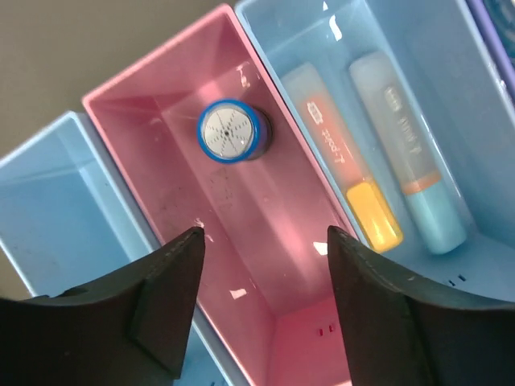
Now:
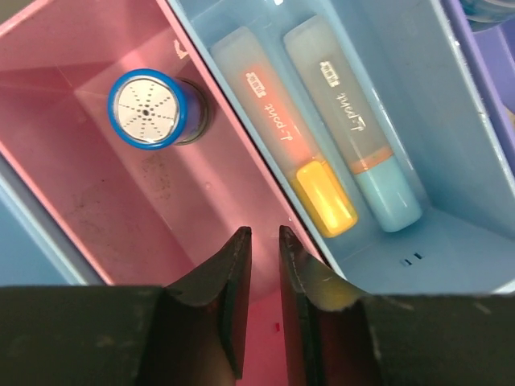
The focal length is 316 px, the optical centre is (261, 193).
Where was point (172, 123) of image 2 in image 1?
[247, 143]
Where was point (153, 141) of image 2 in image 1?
[230, 157]
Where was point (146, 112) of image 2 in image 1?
[227, 134]
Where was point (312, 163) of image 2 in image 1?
[362, 184]
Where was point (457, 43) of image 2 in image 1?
[502, 84]
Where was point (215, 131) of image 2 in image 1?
[275, 152]
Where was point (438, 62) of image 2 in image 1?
[485, 98]
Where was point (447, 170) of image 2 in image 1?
[494, 198]
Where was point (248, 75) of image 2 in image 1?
[308, 104]
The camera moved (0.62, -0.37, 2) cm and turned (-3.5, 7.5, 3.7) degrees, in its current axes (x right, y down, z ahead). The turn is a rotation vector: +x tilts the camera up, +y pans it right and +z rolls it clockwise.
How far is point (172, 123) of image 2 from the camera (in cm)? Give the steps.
In image 1: (247, 143)
Lens distortion: small
With the camera's turn undone = (247, 143) rotated by (3.5, -7.5, -3.7) degrees = (201, 124)
Disparity in x = 201 - 172 = 29 px
Pixels from centre = 201 - 261 = -60 px
Depth = (focal length * move right - pixels from centre * move ahead) / disparity = (316 * 0.62 - (-60) * 2) / 29 = (195.92 - (-120)) / 29 = 315.92 / 29 = 10.9 cm
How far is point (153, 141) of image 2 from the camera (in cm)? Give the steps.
In image 1: (230, 157)
Lens distortion: small
With the camera's turn undone = (230, 157) rotated by (3.5, -7.5, -3.7) degrees = (184, 140)
Disparity in x = 184 - 153 = 31 px
Pixels from centre = 184 - 261 = -77 px
Depth = (focal length * move right - pixels from centre * move ahead) / disparity = (316 * 0.62 - (-77) * 2) / 31 = (195.92 - (-154)) / 31 = 349.92 / 31 = 11.3 cm
